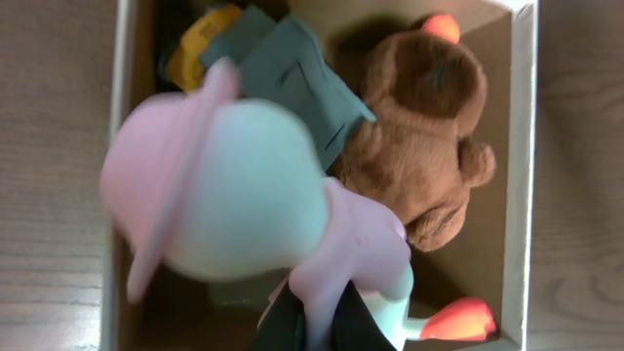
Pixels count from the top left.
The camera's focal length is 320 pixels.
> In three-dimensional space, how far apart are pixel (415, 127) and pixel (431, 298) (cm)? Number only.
12.6
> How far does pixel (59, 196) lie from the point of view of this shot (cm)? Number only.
17.0
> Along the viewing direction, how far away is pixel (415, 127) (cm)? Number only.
15.9
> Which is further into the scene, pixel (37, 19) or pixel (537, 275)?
pixel (537, 275)
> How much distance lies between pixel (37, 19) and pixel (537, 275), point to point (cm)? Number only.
44.8
